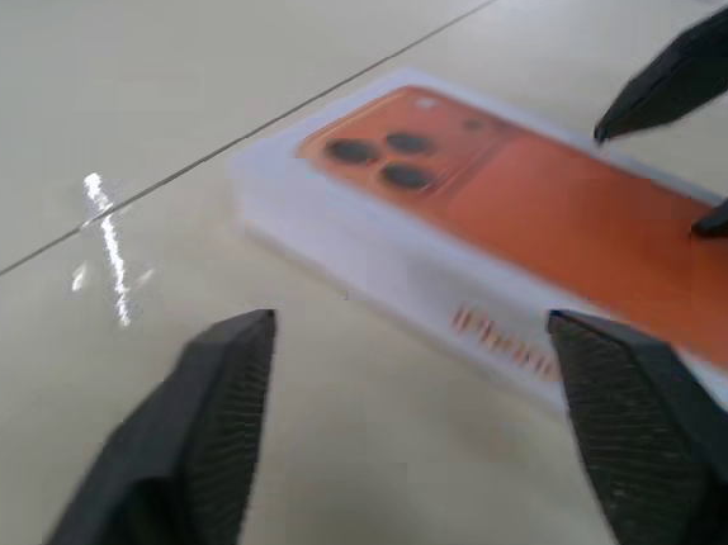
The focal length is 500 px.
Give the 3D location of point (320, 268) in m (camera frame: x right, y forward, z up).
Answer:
(-0.015, 0.177, 0.001)

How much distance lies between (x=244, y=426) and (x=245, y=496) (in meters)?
0.011

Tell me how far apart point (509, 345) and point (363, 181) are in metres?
0.069

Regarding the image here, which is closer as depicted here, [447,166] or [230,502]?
[230,502]

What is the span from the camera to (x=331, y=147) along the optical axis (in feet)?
0.581

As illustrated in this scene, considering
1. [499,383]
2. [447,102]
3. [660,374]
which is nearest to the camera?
[660,374]

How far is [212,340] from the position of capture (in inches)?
3.18

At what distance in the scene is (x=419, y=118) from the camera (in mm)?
200

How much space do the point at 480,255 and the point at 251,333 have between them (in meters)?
0.080

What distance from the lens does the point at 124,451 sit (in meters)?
0.061

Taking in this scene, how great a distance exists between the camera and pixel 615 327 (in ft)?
0.277

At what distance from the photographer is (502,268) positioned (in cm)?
14.0

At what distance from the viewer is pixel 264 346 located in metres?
0.092

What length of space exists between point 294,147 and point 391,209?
4.6cm

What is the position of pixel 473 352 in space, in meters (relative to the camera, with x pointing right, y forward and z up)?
(0.034, 0.154, -0.025)

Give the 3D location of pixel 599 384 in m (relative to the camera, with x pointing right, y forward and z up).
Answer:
(0.039, 0.082, -0.019)

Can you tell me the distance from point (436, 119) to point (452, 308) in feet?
0.289

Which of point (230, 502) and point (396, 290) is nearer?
point (230, 502)

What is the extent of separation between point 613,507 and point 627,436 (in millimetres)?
13

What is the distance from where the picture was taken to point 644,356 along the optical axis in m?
0.073

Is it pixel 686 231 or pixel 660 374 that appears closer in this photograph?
pixel 660 374

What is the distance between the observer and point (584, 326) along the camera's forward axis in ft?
0.296

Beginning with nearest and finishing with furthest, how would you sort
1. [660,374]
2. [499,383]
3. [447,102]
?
[660,374]
[499,383]
[447,102]
